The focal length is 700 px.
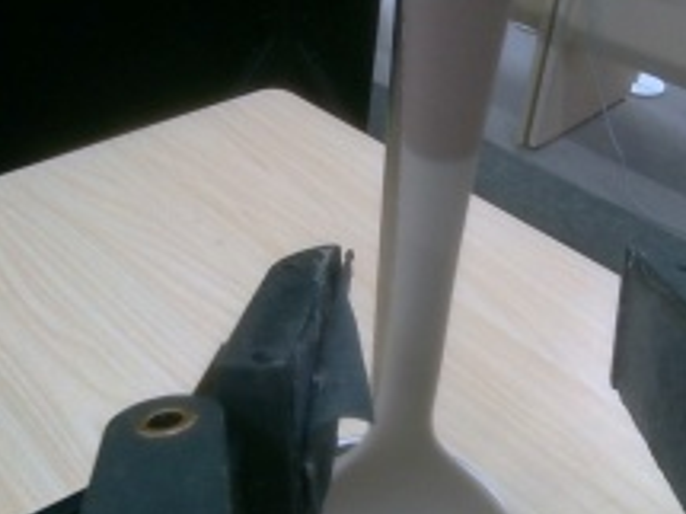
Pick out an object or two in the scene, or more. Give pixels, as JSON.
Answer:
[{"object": "pale spoon stem", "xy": [429, 253]}]

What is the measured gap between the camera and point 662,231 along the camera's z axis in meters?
1.800

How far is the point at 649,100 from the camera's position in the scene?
2391 millimetres

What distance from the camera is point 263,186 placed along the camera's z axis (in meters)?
0.615

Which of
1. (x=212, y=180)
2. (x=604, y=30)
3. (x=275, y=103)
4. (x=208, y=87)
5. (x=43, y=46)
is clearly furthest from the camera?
(x=604, y=30)

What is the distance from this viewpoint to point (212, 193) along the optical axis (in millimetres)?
606

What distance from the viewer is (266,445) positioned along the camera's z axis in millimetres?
75

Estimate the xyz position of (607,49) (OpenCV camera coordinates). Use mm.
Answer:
(705, -553, 1776)

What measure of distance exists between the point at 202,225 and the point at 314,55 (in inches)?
39.65

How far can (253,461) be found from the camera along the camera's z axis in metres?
0.075

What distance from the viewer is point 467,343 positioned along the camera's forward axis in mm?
478

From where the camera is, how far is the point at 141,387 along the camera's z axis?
1.443 ft

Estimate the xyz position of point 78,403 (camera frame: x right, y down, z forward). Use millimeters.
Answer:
(-156, 87, 431)

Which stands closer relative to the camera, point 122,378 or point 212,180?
point 122,378

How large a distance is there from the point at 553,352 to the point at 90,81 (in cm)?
93.4

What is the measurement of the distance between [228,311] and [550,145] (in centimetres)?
182.0

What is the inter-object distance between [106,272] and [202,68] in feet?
2.822

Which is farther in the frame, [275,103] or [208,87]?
[208,87]
